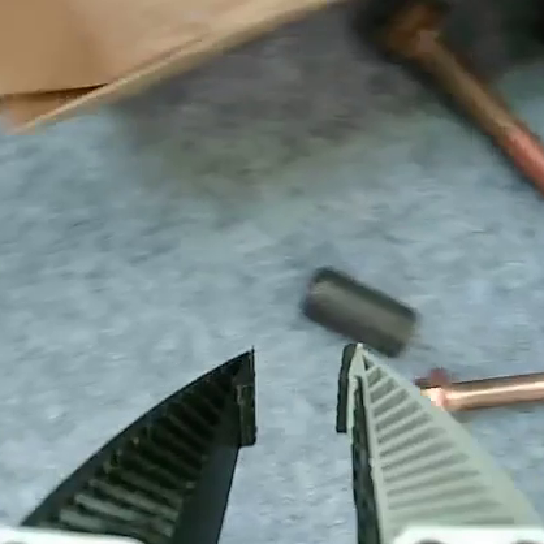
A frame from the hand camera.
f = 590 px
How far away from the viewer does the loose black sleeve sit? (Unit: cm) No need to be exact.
17

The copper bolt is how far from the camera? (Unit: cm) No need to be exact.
19

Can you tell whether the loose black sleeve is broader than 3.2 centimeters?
no

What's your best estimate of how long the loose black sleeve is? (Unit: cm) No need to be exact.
3

